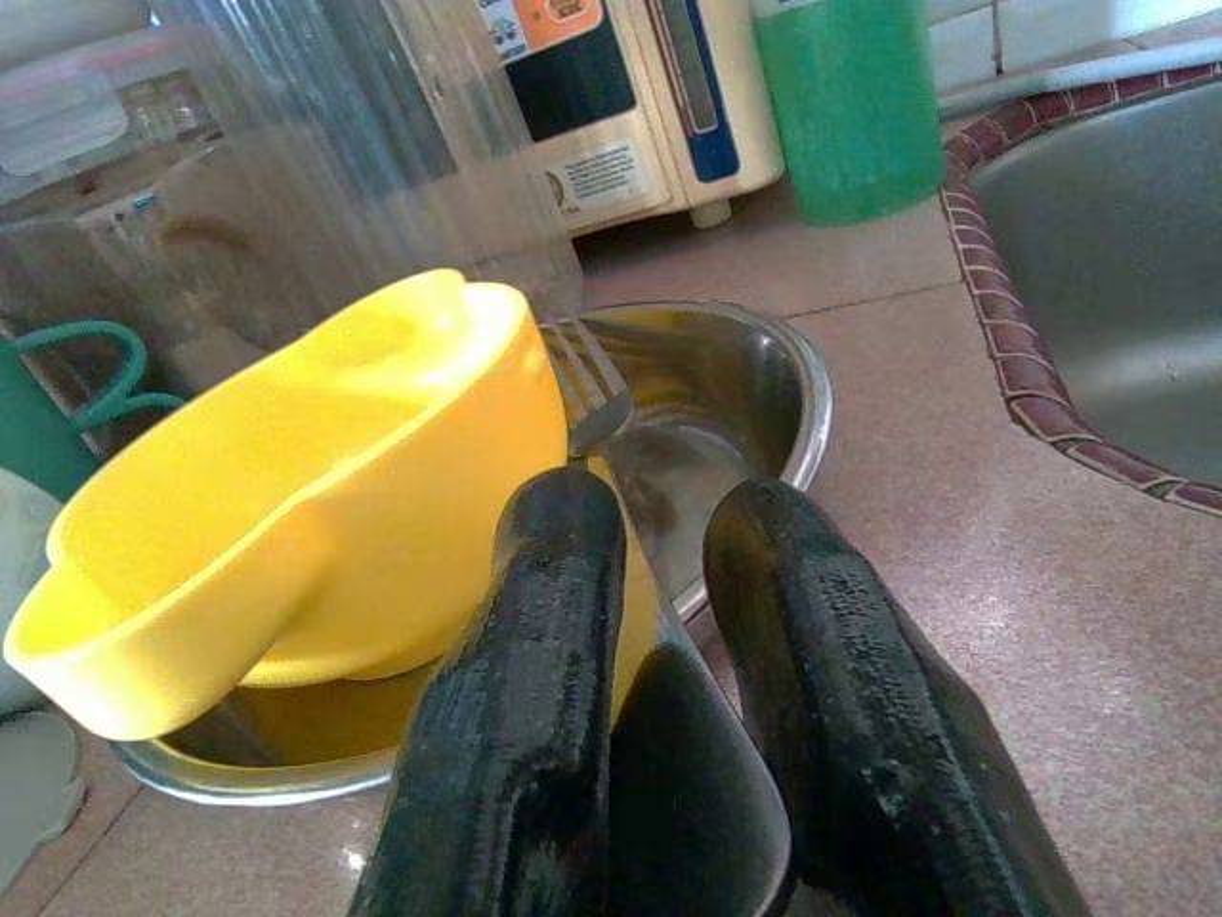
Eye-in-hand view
### How wide do my fingers need to spread to hold the bowl? Measure in cm.
10.2 cm

